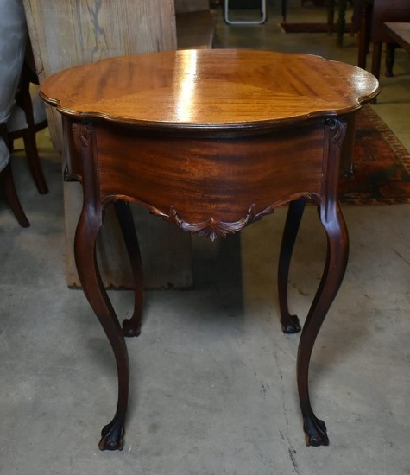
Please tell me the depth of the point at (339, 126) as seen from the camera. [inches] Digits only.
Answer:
70.9
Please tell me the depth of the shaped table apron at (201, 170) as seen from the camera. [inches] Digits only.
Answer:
70.2
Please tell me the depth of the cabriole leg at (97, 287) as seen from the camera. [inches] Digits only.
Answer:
76.9
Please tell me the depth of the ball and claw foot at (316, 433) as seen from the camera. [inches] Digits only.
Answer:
82.2
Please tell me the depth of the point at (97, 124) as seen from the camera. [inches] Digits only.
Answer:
71.7
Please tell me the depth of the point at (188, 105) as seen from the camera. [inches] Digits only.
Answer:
71.0
